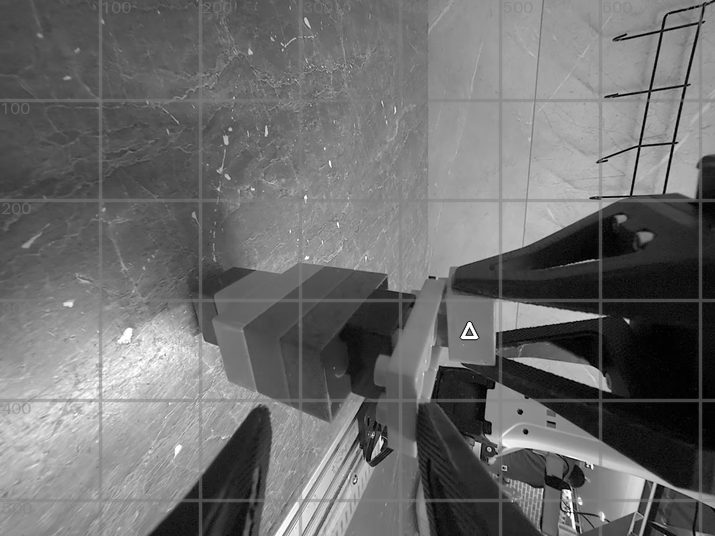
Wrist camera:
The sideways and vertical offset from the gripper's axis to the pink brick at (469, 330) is 0.053 m to the right and 0.005 m up.
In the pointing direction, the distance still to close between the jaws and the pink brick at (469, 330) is 0.037 m.
